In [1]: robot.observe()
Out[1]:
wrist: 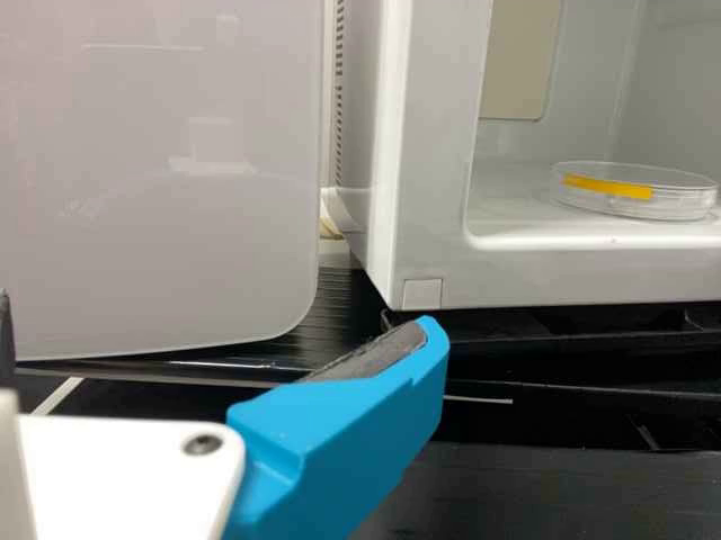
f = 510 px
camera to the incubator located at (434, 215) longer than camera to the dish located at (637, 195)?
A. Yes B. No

B

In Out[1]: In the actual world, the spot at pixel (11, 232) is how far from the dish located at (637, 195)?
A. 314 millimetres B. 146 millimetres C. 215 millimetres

A

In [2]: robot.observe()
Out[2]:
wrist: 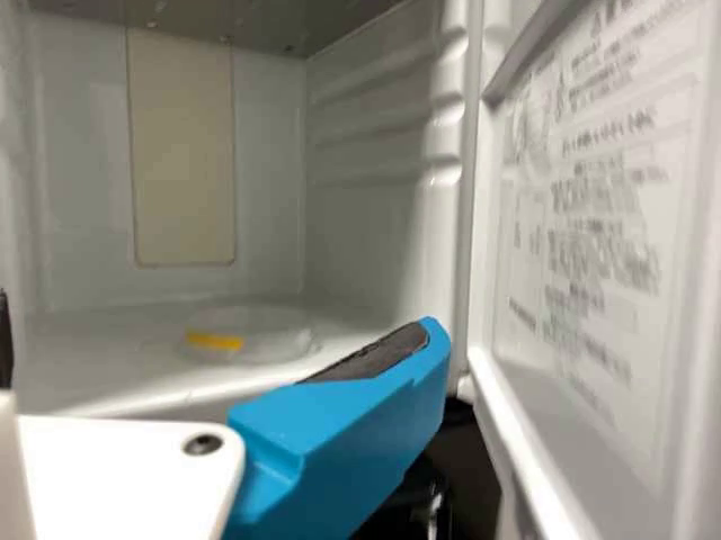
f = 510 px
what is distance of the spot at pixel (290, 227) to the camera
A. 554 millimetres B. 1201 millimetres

A

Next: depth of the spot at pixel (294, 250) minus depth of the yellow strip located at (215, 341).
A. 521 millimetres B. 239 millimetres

B

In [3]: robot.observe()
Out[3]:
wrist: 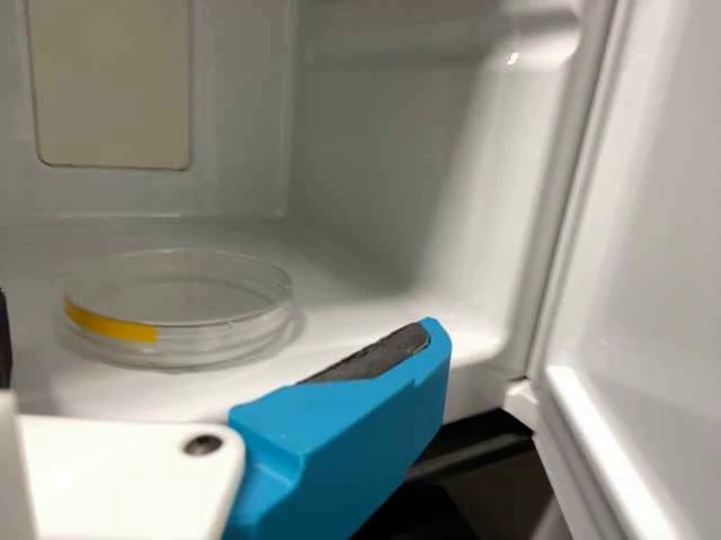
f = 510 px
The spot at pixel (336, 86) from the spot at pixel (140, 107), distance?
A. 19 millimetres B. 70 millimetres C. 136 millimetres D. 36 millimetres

C

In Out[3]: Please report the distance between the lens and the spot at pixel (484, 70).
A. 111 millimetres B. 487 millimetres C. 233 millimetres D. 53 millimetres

C

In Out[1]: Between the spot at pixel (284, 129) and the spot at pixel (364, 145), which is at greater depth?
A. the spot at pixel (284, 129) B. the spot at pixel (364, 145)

B

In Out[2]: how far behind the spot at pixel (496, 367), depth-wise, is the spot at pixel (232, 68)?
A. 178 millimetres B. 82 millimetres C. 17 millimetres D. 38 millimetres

A

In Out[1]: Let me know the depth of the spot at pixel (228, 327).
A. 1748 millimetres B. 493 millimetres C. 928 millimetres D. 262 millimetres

D

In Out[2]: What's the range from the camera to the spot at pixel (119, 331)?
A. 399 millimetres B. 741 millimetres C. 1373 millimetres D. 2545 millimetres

A

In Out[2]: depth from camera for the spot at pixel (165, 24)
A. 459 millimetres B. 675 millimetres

A

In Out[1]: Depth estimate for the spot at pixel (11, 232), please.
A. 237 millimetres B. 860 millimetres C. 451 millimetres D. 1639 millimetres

A

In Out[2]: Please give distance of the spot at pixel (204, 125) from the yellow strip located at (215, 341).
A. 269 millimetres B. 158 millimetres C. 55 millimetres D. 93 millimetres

A

